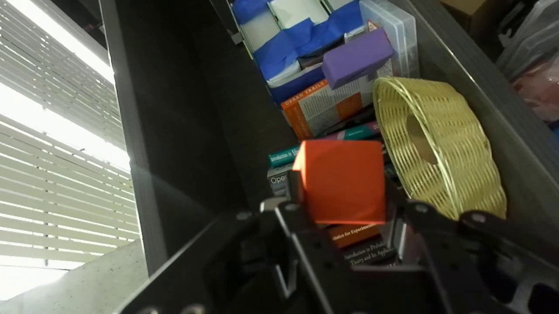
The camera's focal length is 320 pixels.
<question>What's the z-distance of the orange block near 343,176 from the camera?
a) 14.8 cm b) 7.2 cm</question>
<answer>a</answer>
<question>Less than 30 cm from the camera: is that where the blue-and-white box near 291,43 is?
a) No b) Yes</question>
<answer>a</answer>
<question>Tell me the distance from the camera to the basket near 465,144.
a) 18.3 cm b) 30.9 cm c) 52.2 cm d) 88.1 cm</question>
<answer>b</answer>
<question>What is the direct line distance between the basket near 465,144 and the purple block near 358,56?
a) 15.7 cm b) 4.6 cm c) 8.5 cm</question>
<answer>a</answer>
<question>Depth-wise, which is further back, the books near 365,253 or the purple block near 358,56?
a) the books b) the purple block</question>
<answer>a</answer>
